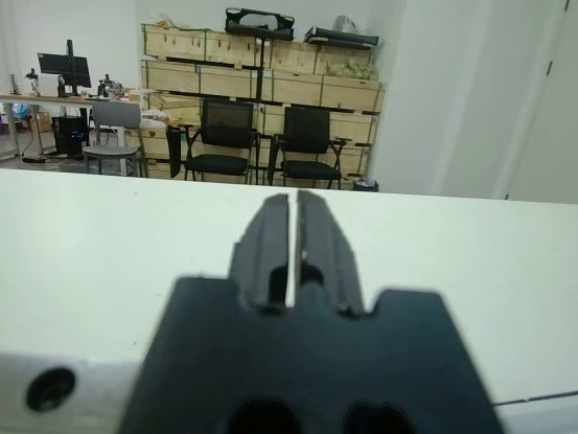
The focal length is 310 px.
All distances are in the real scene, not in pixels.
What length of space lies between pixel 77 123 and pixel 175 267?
147.93 inches

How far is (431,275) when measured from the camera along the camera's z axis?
0.379 metres

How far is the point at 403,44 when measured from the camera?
258.0cm

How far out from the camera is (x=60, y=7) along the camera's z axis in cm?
323.3

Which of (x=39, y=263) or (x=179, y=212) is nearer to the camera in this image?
(x=39, y=263)

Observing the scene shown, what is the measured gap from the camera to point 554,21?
238.2 centimetres

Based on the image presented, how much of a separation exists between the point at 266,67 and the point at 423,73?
138.8 centimetres

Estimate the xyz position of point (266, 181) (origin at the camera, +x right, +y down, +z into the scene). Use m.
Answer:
(-0.209, -0.322, 2.806)

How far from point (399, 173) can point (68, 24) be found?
3763 millimetres

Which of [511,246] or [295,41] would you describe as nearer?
[511,246]

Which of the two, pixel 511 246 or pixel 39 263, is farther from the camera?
pixel 511 246

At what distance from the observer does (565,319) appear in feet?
1.028

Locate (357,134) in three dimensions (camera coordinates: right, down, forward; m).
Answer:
(0.634, -0.760, 2.865)

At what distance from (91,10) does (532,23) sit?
4102 millimetres

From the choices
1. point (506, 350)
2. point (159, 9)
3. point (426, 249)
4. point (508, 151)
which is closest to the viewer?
point (506, 350)

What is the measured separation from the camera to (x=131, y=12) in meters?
3.208

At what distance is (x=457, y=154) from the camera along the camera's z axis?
8.933 ft

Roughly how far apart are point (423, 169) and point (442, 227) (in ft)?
8.157

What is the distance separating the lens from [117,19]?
323.4 cm

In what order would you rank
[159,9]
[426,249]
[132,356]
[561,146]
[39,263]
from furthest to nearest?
[159,9] > [561,146] > [426,249] > [39,263] > [132,356]

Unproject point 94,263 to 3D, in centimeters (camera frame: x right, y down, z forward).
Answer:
(-21.3, 5.0, 33.5)

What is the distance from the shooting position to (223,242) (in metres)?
0.410

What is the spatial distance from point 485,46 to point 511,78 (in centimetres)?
33.9
